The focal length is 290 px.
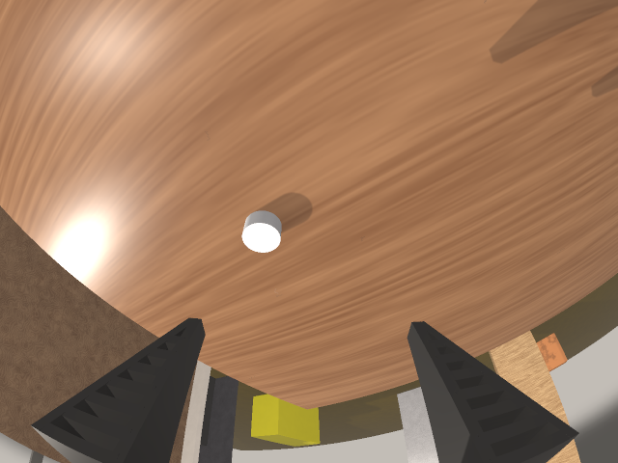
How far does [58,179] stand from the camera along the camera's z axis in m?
0.135

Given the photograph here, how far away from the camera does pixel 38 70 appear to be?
91 millimetres

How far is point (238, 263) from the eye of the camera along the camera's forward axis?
0.183m

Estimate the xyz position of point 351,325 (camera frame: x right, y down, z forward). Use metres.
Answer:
(0.036, 0.079, 0.233)

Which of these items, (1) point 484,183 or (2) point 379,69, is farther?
(1) point 484,183

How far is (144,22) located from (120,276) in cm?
17.9

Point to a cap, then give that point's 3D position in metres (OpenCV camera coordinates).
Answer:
(262, 231), at (-0.025, 0.000, 0.152)

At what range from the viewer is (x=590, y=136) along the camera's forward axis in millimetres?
122

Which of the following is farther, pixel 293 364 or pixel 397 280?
pixel 293 364

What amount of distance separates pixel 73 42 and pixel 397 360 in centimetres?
37.4

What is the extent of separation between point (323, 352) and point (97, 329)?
478mm

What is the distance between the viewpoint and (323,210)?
15.9 centimetres

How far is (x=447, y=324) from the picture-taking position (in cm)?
24.4

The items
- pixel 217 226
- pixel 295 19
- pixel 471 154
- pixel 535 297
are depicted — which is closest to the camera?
pixel 295 19

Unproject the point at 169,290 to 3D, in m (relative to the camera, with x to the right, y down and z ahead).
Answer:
(-0.107, 0.045, 0.201)

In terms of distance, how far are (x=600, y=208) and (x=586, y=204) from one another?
0.028m

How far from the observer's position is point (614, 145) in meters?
0.123

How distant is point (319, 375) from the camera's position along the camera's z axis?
0.301 metres
